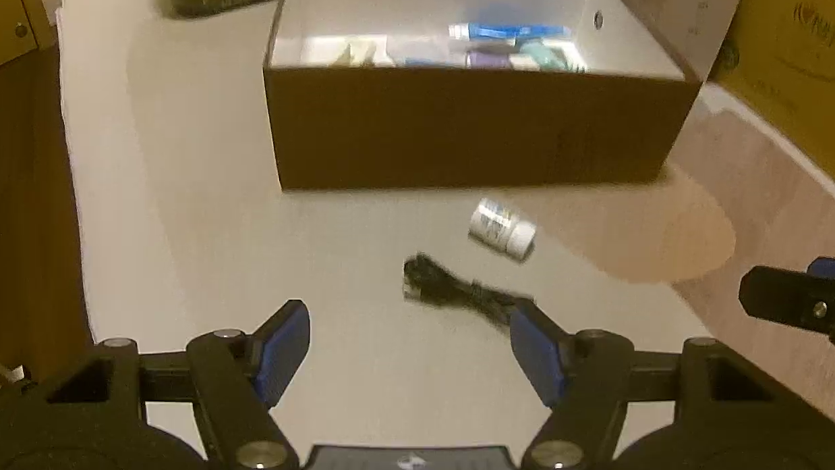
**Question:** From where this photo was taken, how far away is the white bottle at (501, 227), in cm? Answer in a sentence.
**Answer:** Along the camera's viewing axis, the white bottle at (501, 227) is 36.0 cm out.

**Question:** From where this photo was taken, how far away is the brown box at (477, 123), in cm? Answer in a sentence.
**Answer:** Along the camera's viewing axis, the brown box at (477, 123) is 36.2 cm out.

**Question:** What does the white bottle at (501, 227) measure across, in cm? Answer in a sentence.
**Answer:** Measured across, the white bottle at (501, 227) comes to 3.2 cm.

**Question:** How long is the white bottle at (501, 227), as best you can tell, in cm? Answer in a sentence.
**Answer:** The length of the white bottle at (501, 227) is about 5.1 cm.

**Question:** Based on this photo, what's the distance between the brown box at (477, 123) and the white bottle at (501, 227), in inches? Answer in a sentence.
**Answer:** The Euclidean distance from the brown box at (477, 123) to the white bottle at (501, 227) measures 3.0 in.

